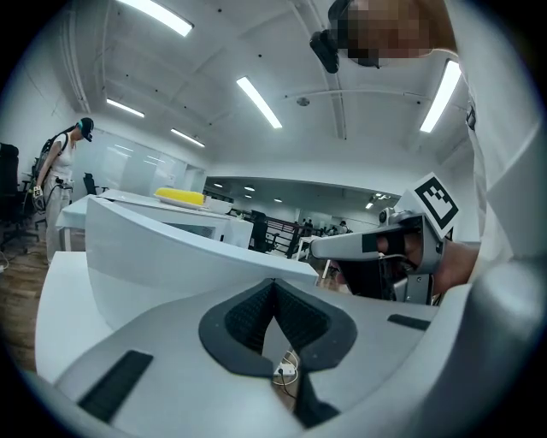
Seen from the camera, the point at [256, 143] lies further off than the point at [300, 174] by about 0.70 meters.
The distance between the lens and the point at [339, 193] is 4.79 meters.
Along the camera's viewing axis, the point at [330, 199] is 4.94 meters out.
